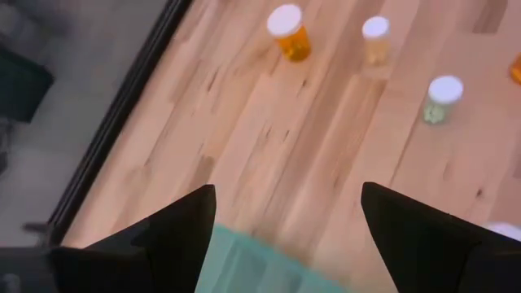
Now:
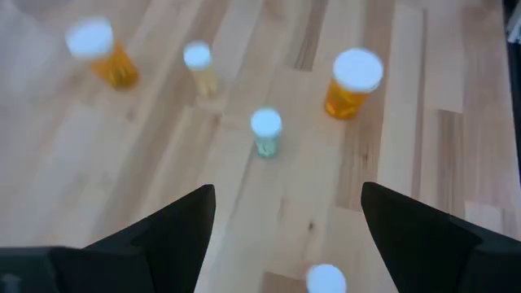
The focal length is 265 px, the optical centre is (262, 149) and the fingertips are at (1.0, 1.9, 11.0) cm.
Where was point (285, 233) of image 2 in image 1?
[448, 197]
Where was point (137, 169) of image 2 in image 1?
[311, 129]
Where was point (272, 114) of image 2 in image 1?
[452, 81]
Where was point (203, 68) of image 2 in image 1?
[379, 39]
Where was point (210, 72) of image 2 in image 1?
[385, 42]
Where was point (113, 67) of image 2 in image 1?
[295, 42]
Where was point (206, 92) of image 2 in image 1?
[373, 60]
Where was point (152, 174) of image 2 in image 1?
[322, 134]
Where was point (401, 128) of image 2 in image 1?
out of view
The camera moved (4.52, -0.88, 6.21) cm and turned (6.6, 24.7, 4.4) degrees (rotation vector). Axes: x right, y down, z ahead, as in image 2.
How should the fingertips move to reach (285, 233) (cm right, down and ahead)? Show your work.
Match in image 1: (448, 197)
Lens distortion: small, but there's too little parallax to triangulate reliably
Depth by eye ≈ 25.5 cm
Right of the camera = (x − centre x) × depth / focal length = (285 − 262) × 25.5 / 265 = 2.2 cm
Down from the camera = (y − centre y) × depth / focal length = (233 − 149) × 25.5 / 265 = 8.1 cm
Offset = (right, down, depth) − fingertips = (2.2, 8.1, 25.5) − (1.0, 1.9, 11.0) = (1.2, 6.2, 14.5) cm
Between the fingers? no
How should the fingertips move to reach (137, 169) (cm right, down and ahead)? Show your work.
Match in image 1: (311, 129)
Lens distortion: small
Corrected for the turn = (311, 129) rotated by (-6.6, -24.7, -4.4) degrees = (194, 161)
Disparity in x = 194 − 137 = 57 px
Pixels from centre = 194 − 262 = -68 px
Depth = (focal length × move right − pixels from centre × move ahead) / disparity = (265 × 4.52 − (-68) × 6.21) / 57 = (1197.8 − (-422.28)) / 57 = 1620.08 / 57 = 28.4 cm
Right of the camera = (x − centre x) × depth / focal length = (137 − 262) × 28.4 / 265 = -13.4 cm
Down from the camera = (y − centre y) × depth / focal length = (169 − 149) × 28.4 / 265 = 2.1 cm
Offset = (right, down, depth) − fingertips = (-13.4, 2.1, 28.4) − (1.0, 1.9, 11.0) = (-14.4, 0.2, 17.4) cm
Between the fingers? no
